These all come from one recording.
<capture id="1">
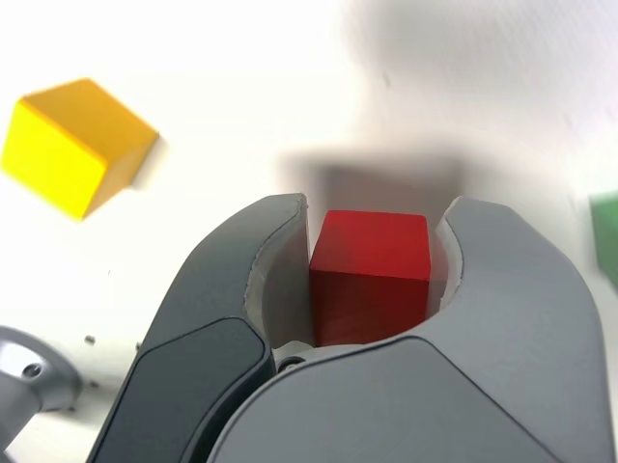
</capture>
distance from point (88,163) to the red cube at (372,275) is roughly 4.7 inches
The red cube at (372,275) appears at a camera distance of 4.6 inches.
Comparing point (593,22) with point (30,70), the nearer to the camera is point (593,22).
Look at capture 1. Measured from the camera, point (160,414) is 2.4 inches away.
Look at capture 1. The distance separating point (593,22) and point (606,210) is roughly 2.9 inches.
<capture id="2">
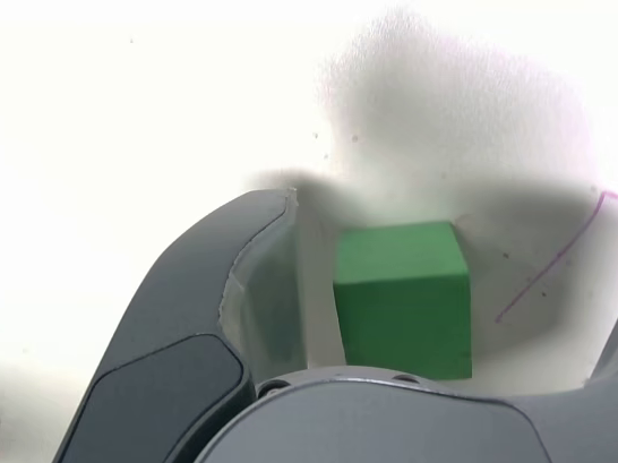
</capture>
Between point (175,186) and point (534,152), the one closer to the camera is point (534,152).
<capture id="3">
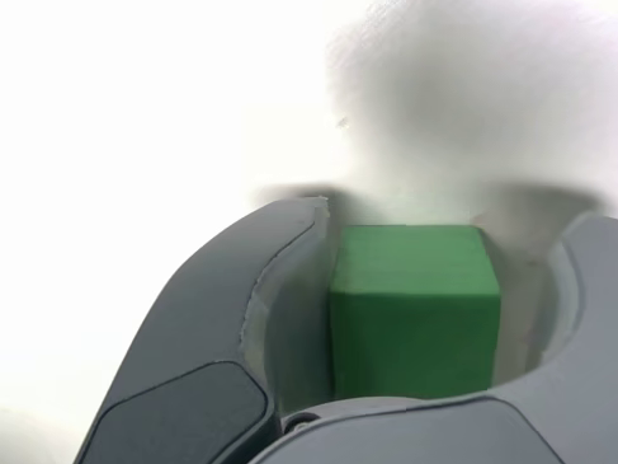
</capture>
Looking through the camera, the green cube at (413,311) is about 4.6 inches away.
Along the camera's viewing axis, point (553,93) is 5.0 inches out.
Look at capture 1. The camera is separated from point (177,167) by 7.5 inches.
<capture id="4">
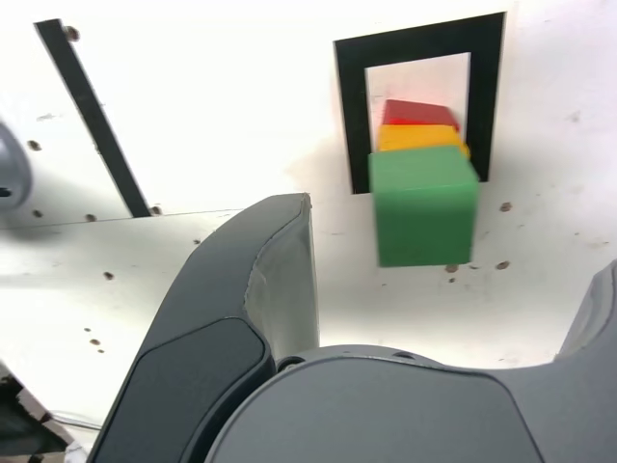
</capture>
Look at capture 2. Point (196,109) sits 6.3 inches from the camera.
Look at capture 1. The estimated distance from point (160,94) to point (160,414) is 5.9 inches.
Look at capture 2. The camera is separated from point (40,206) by 7.3 inches.
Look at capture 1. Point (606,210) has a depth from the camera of 6.1 inches.
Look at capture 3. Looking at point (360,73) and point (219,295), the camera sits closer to point (219,295).
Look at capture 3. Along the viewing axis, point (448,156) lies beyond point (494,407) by 3.2 inches.
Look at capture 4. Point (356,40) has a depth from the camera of 8.9 inches.
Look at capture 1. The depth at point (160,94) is 6.7 inches.
